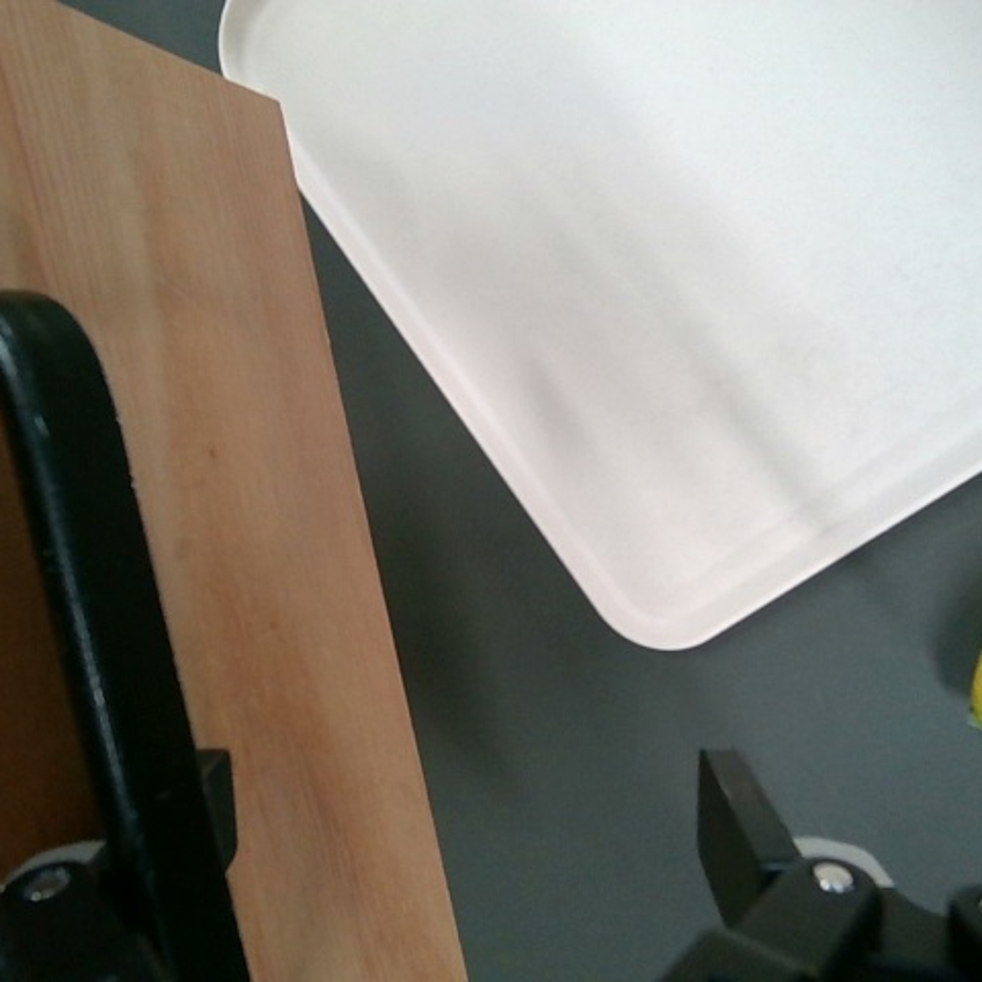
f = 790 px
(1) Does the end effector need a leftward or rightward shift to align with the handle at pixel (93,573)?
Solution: left
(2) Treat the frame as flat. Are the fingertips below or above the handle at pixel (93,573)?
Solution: below
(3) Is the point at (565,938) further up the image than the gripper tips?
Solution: no
